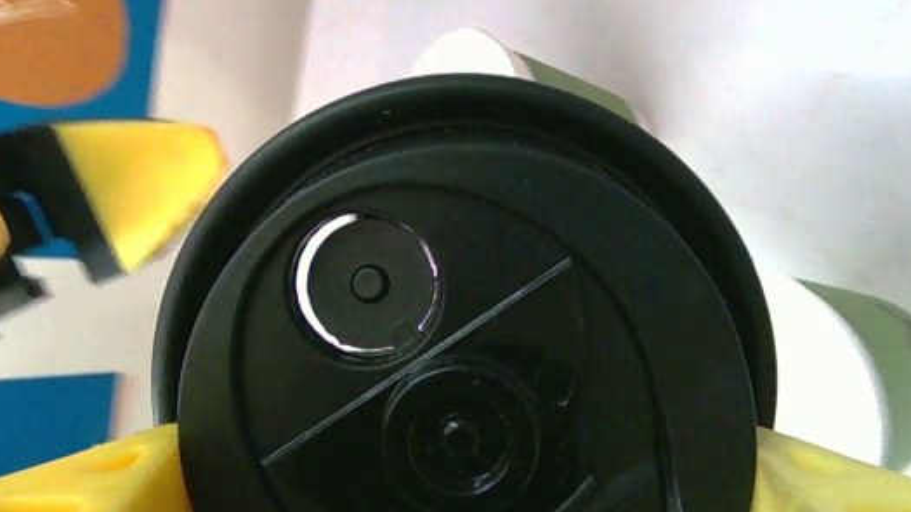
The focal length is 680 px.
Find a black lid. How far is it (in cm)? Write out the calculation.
Position in the image: (464, 351)
Opposite edges: (155, 356), (773, 356)
Size in the image = 773 - 155 = 618 px
Actual size: about 8.3 cm
Depth = focal length * actual size / size in the image = 680 * 8.3 / 618 = 9.1 cm
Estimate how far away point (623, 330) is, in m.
0.08
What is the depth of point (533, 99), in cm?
9.1
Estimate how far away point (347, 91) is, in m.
0.62
